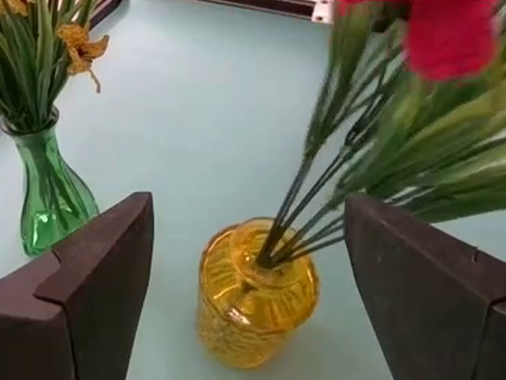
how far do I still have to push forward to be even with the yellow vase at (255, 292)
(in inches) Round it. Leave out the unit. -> 4
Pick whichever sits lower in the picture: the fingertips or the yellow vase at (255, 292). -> the yellow vase at (255, 292)
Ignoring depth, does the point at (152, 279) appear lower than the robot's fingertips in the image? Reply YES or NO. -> YES
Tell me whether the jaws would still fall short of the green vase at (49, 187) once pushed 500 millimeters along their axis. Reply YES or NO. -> NO
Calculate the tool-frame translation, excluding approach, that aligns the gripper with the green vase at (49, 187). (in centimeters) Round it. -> left: 13, then down: 9
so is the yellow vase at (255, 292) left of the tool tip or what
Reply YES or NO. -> NO
